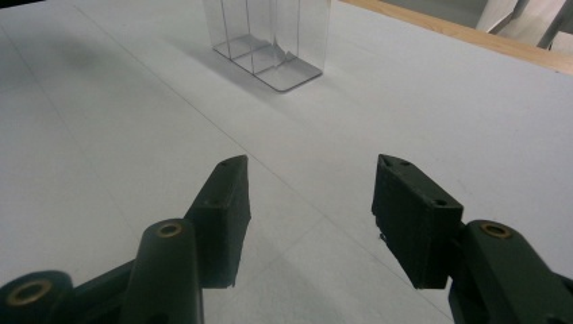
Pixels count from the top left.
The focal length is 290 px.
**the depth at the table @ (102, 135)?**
Approximately 0.236 metres.

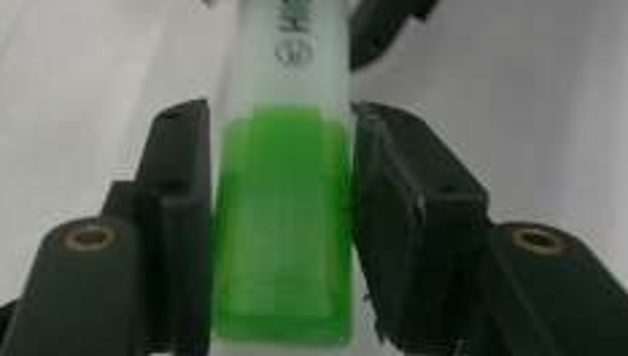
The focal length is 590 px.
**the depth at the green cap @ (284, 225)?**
Approximately 0.090 metres.

